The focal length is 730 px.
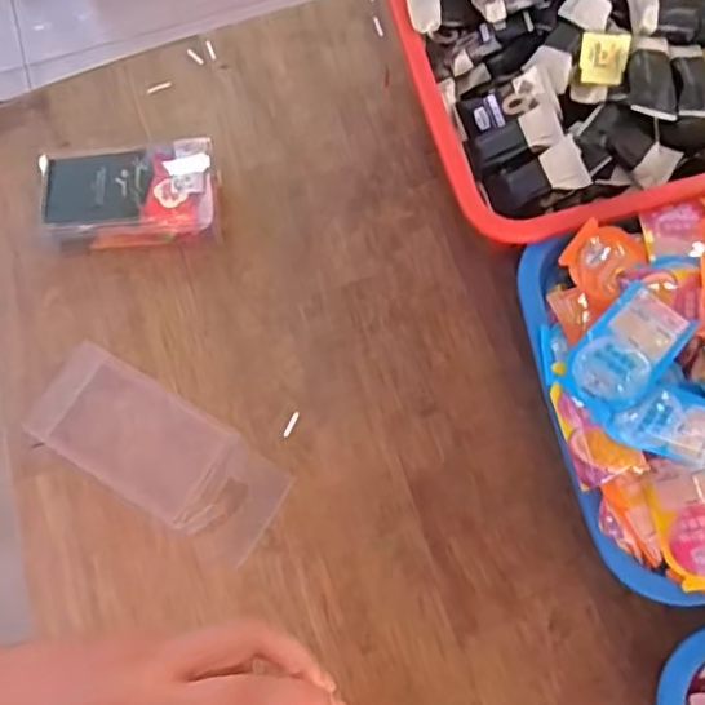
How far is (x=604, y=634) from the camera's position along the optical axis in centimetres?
54.3

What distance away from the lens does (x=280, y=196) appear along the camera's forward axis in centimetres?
65.7

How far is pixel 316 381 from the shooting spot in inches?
23.76

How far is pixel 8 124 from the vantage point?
2.220ft

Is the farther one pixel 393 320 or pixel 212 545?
pixel 393 320

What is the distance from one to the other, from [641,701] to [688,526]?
16.2 centimetres

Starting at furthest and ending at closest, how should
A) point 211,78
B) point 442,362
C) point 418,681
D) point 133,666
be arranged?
point 211,78 > point 442,362 > point 418,681 > point 133,666

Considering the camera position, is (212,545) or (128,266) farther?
(128,266)

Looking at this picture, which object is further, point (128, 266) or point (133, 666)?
point (128, 266)

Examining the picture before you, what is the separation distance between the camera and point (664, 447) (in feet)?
1.50

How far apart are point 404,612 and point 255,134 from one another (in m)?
0.43

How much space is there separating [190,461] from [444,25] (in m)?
0.40

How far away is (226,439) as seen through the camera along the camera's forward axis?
56.2 centimetres

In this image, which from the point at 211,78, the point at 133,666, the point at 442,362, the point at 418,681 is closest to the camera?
the point at 133,666

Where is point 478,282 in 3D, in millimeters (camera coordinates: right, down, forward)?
(108, -61, 631)

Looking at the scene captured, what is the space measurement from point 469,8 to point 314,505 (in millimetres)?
417

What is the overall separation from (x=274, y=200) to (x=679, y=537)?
42.1cm

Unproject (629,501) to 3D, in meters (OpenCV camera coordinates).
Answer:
(0.179, 0.096, 0.474)

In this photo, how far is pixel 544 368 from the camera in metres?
0.50

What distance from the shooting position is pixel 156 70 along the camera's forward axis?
0.69 meters

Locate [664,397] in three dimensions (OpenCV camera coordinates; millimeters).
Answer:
(201, 29, 472)

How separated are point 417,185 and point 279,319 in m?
0.17

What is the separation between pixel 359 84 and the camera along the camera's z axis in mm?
684
